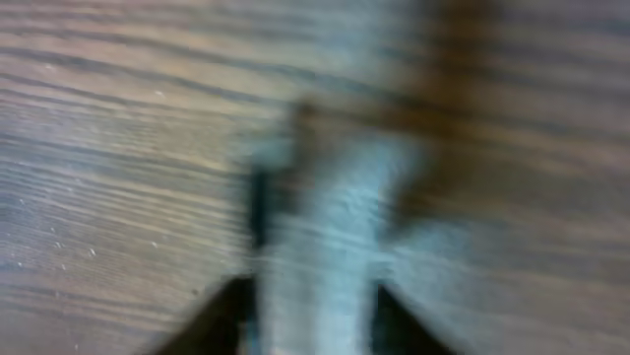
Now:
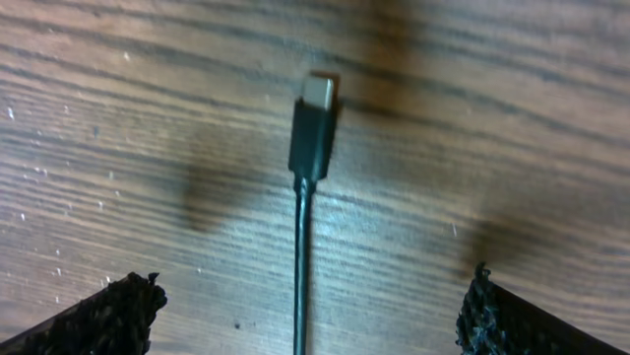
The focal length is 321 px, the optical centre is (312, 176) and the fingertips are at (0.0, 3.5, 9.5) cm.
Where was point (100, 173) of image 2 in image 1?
[62, 164]
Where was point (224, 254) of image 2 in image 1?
[169, 231]
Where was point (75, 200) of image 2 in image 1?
[53, 187]
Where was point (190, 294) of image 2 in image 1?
[152, 263]
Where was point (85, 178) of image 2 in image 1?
[54, 170]
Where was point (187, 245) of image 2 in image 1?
[138, 222]
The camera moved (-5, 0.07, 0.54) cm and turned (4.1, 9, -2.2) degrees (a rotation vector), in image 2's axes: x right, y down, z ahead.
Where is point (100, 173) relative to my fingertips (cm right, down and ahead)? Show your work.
Match in image 1: (62, 164)
Lens distortion: small
With the camera's turn undone = (62, 164) rotated by (-4.1, -9, 2.2) degrees = (-30, 175)
Disparity in x = -30 − 100 = -130 px
Pixels from centre = -30 − 312 = -342 px
Depth = (focal length × move right − pixels from centre × move ahead) / disparity = (321 × (-5) − (-342) × 0.54) / (-130) = (-1605 − (-184.68)) / (-130) = -1420.32 / (-130) = 10.9 cm
Right of the camera = (x − centre x) × depth / focal length = (100 − 312) × 10.9 / 321 = -7.2 cm
Down from the camera = (y − centre y) × depth / focal length = (173 − 176) × 10.9 / 321 = -0.1 cm
Offset = (right, down, depth) − fingertips = (-7.2, -0.1, 10.9) − (0.0, 3.5, 9.5) = (-7.2, -3.6, 1.4) cm
Between the fingers? no
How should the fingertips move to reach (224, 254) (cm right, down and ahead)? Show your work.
Match in image 1: (169, 231)
Lens distortion: small
With the camera's turn undone = (169, 231) rotated by (-4.1, -9, 2.2) degrees = (98, 254)
Disparity in x = 98 − 224 = -126 px
Pixels from centre = 98 − 312 = -214 px
Depth = (focal length × move right − pixels from centre × move ahead) / disparity = (321 × (-5) − (-214) × 0.54) / (-126) = (-1605 − (-115.56)) / (-126) = -1489.44 / (-126) = 11.8 cm
Right of the camera = (x − centre x) × depth / focal length = (224 − 312) × 11.8 / 321 = -3.2 cm
Down from the camera = (y − centre y) × depth / focal length = (254 − 176) × 11.8 / 321 = 2.9 cm
Offset = (right, down, depth) − fingertips = (-3.2, 2.9, 11.8) − (0.0, 3.5, 9.5) = (-3.2, -0.6, 2.3) cm
Between the fingers? no
